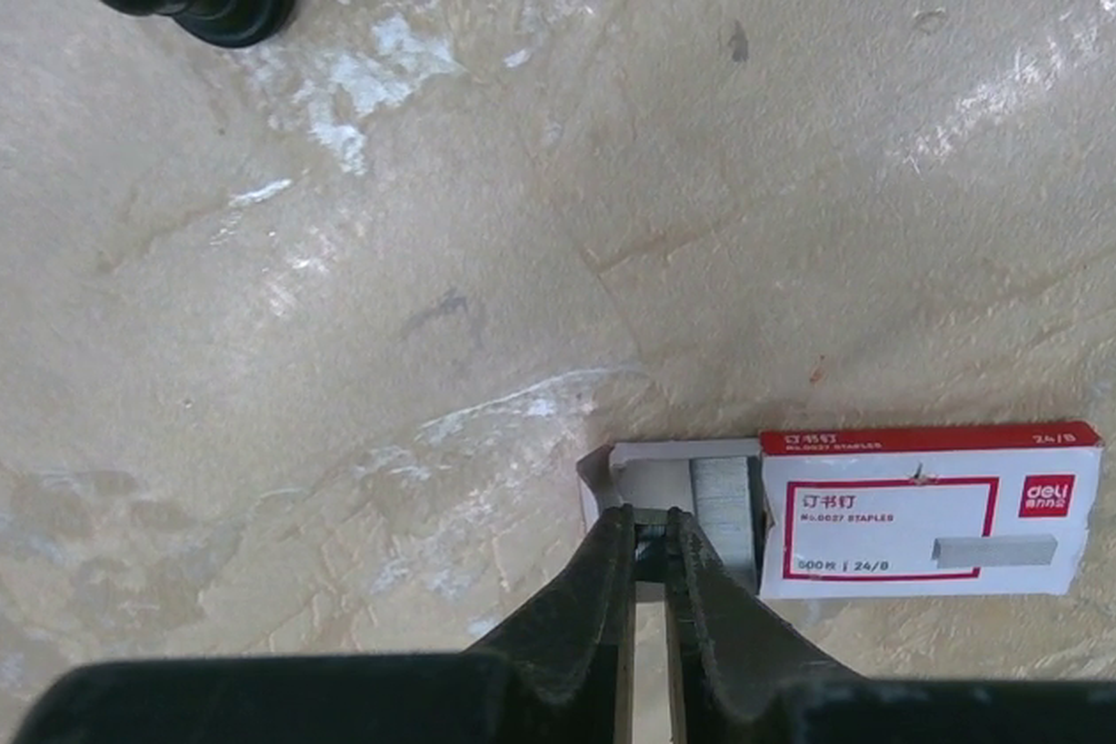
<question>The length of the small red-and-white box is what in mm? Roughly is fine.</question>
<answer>That's around 67 millimetres.</answer>
